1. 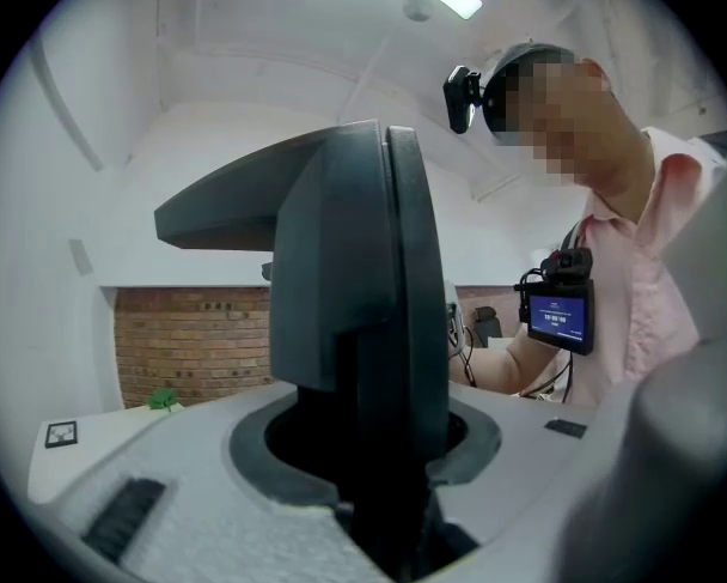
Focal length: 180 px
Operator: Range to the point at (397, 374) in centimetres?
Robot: 6.4 cm
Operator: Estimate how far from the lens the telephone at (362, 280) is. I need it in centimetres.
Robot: 6.6 cm
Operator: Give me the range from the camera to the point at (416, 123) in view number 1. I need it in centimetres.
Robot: 147.4 cm
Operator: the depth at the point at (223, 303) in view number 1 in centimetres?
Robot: 93.7 cm
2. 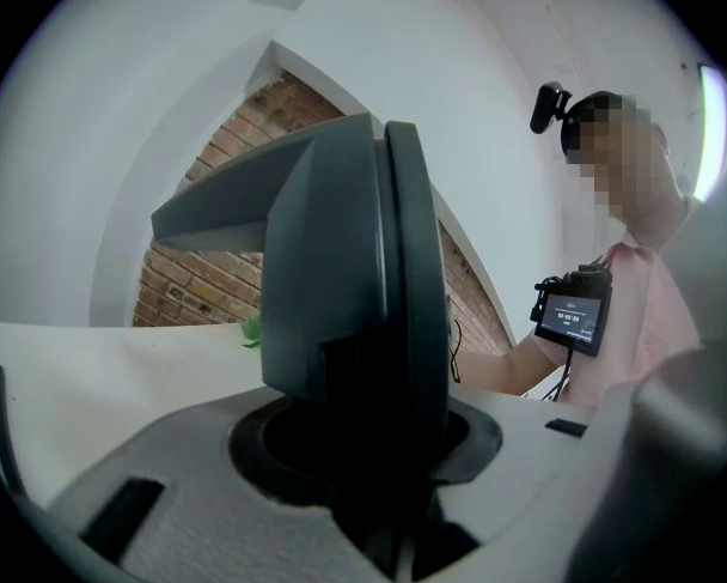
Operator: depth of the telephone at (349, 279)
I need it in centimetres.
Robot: 6.5 cm
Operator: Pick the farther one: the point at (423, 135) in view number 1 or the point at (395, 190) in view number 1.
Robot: the point at (423, 135) in view number 1
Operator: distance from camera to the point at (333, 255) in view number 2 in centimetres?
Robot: 6.7 cm
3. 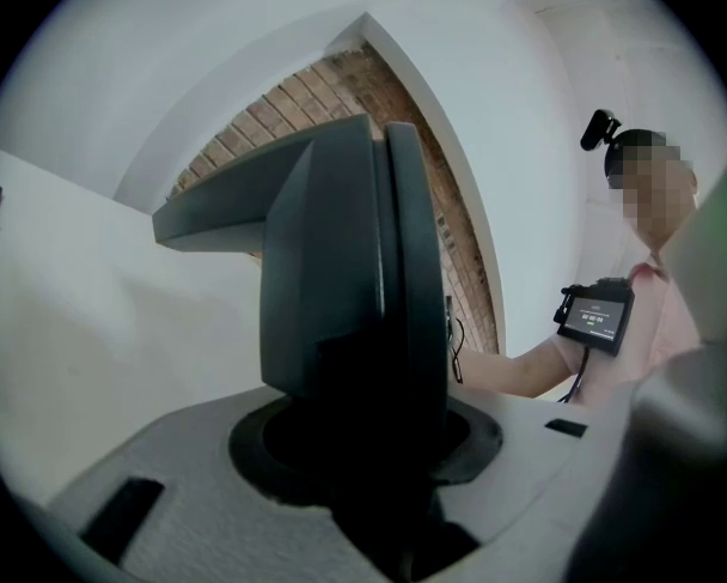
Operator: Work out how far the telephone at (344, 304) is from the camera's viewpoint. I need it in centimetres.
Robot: 6.6 cm
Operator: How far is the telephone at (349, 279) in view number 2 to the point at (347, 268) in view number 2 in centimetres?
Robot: 0.4 cm
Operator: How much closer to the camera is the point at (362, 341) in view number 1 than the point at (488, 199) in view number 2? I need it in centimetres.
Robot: 57.7 cm
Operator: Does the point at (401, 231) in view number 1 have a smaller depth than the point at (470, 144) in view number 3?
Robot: yes
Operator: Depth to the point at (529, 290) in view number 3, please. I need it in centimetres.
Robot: 96.0 cm
